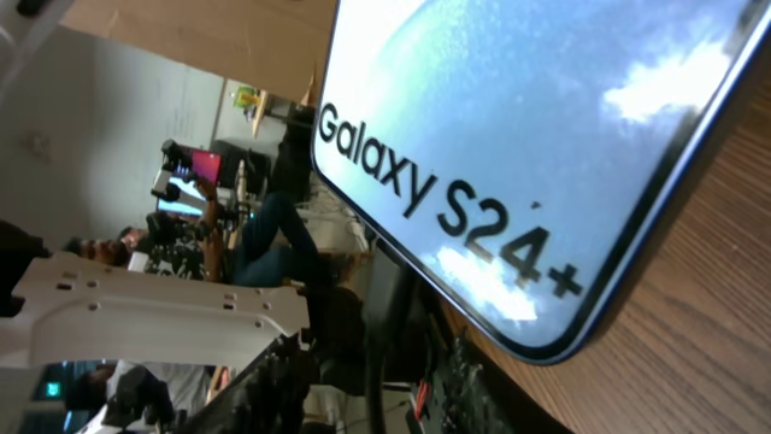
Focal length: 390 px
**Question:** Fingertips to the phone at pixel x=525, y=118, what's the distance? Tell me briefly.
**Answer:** The phone at pixel x=525, y=118 lies roughly 6.9 cm from the fingertips.

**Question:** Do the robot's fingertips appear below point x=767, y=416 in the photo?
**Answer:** No.

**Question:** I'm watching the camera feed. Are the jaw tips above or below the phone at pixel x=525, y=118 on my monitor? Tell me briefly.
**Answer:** The jaw tips appear below the phone at pixel x=525, y=118 in the picture.

